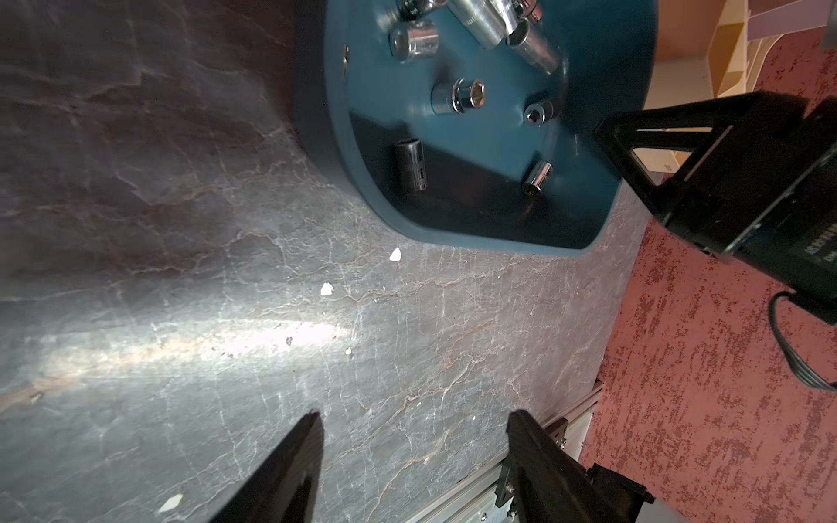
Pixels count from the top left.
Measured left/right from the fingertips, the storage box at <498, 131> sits 6.2 cm to the right.
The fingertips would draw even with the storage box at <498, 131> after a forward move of 17.2 cm.
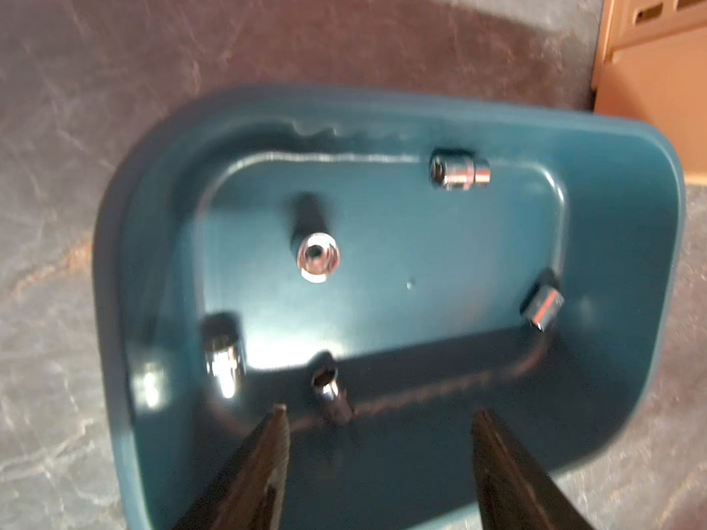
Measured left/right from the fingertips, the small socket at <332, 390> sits 2.4 cm to the left.
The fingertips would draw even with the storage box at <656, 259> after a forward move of 9.2 cm.
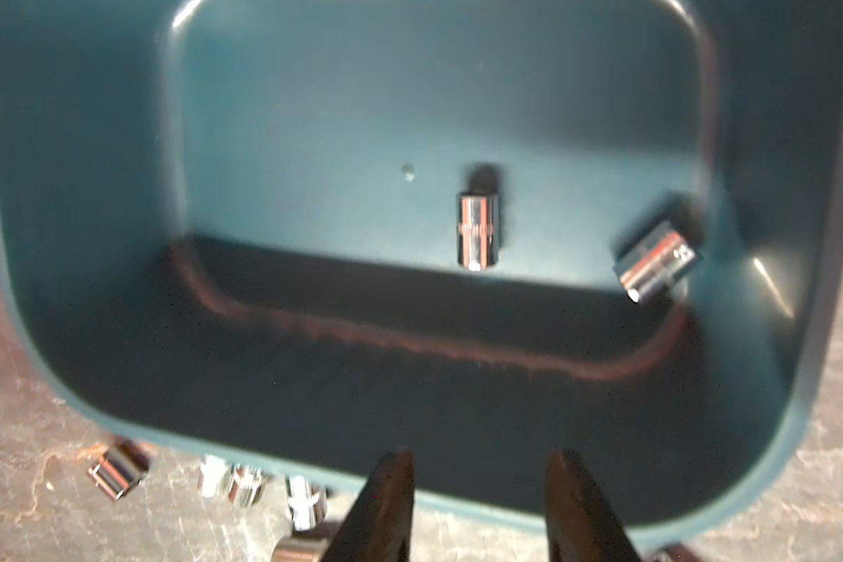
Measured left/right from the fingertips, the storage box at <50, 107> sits 14.9 cm to the left.
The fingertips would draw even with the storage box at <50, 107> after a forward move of 9.9 cm.
